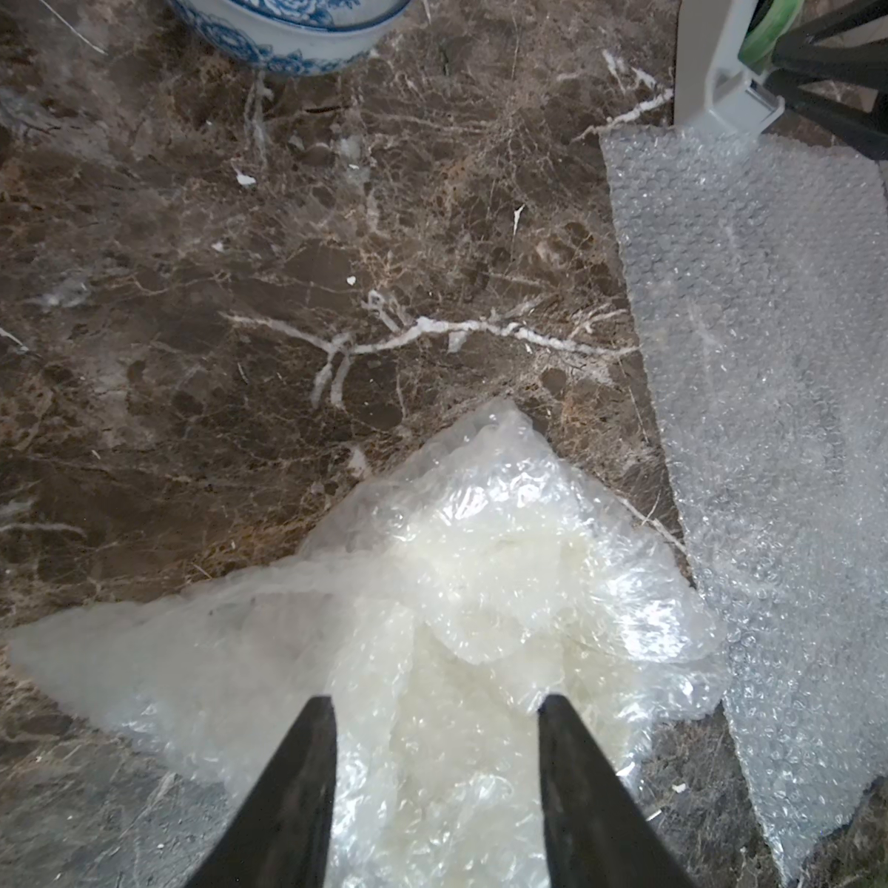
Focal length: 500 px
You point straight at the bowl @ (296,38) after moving 0.047m to the left and 0.127m up.
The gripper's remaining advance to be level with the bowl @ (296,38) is 0.149m.
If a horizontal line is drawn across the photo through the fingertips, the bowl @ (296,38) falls above it.
